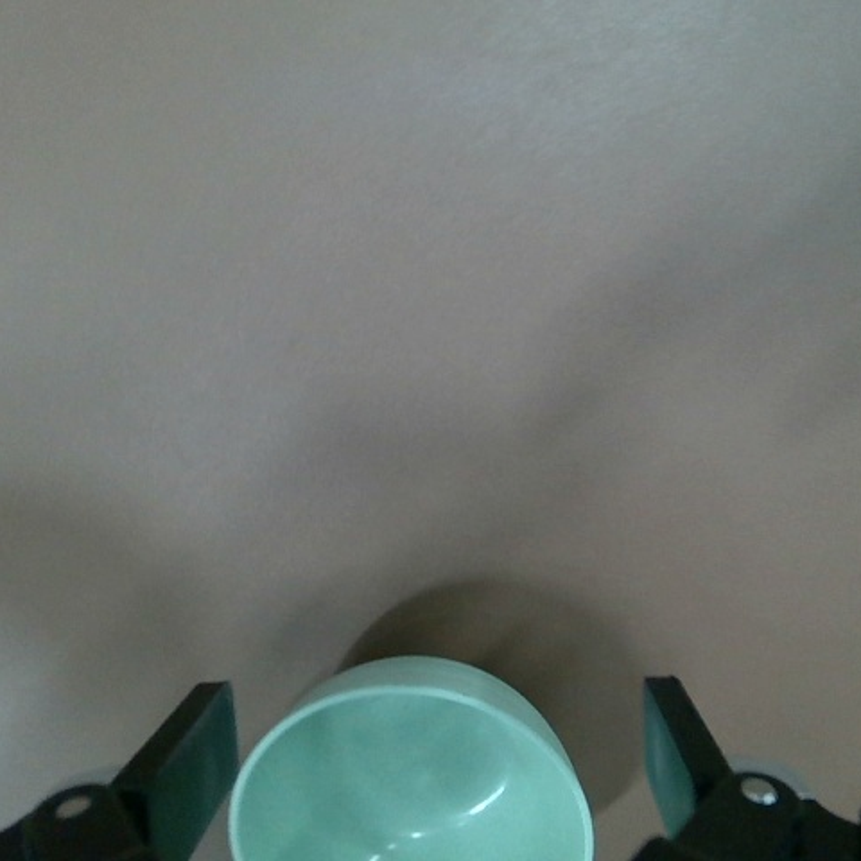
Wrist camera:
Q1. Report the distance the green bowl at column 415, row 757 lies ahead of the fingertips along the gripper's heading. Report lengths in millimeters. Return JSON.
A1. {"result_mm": 119}

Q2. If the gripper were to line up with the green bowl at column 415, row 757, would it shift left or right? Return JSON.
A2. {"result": "left"}

